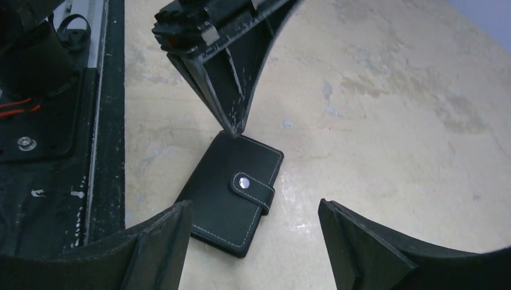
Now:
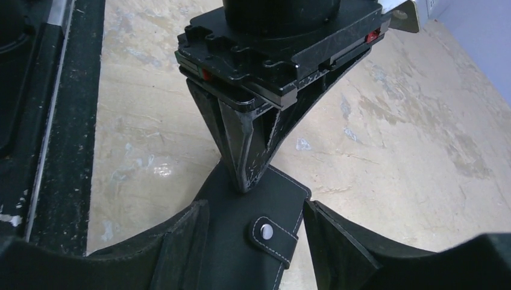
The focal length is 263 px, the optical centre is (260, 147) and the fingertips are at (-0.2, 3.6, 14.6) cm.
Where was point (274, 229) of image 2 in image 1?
[250, 181]
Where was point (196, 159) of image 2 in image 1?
[197, 145]
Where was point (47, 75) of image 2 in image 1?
[91, 102]
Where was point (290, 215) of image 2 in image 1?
[265, 172]
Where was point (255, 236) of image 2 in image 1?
[235, 186]
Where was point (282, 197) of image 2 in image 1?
[258, 160]
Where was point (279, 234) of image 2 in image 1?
[256, 185]
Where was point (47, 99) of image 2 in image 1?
[92, 119]
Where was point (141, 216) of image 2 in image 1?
[160, 187]
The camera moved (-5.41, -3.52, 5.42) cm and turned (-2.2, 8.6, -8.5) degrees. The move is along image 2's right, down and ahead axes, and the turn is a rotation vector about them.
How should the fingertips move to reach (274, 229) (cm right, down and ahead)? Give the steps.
Same point in image 1: (250, 181)
Lens distortion: small
Without the rotation = (250, 181) rotated by (2.2, -8.6, 8.5) degrees = (206, 166)
Disparity in x = 206 - 274 = -68 px
Pixels from centre = 206 - 260 = -54 px
Depth = (focal length * move right - pixels from centre * move ahead) / disparity = (263 * (-5.41) - (-54) * 5.42) / (-68) = (-1422.83 - (-292.68)) / (-68) = -1130.15 / (-68) = 16.6 cm
Right of the camera = (x - centre x) * depth / focal length = (274 - 260) * 16.6 / 263 = 0.9 cm
Down from the camera = (y - centre y) * depth / focal length = (229 - 147) * 16.6 / 263 = 5.2 cm
From the fingertips = (right, down, depth) - fingertips = (0.9, 5.2, 16.6) - (-0.2, 3.6, 14.6) = (1.1, 1.6, 2.0) cm
If I closed now, would that point be between the fingertips? no
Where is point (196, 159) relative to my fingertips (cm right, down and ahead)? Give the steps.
Same point in image 1: (197, 145)
Lens distortion: small
Without the rotation = (197, 145) rotated by (2.2, -8.6, 8.5) degrees = (155, 122)
Disparity in x = 155 - 196 = -41 px
Pixels from centre = 155 - 260 = -105 px
Depth = (focal length * move right - pixels from centre * move ahead) / disparity = (263 * (-5.41) - (-105) * 5.42) / (-41) = (-1422.83 - (-569.1)) / (-41) = -853.73 / (-41) = 20.8 cm
Right of the camera = (x - centre x) * depth / focal length = (196 - 260) * 20.8 / 263 = -5.1 cm
Down from the camera = (y - centre y) * depth / focal length = (159 - 147) * 20.8 / 263 = 0.9 cm
From the fingertips = (right, down, depth) - fingertips = (-5.1, 0.9, 20.8) - (-0.2, 3.6, 14.6) = (-4.9, -2.7, 6.2) cm
If I closed now, would that point be between the fingertips? no
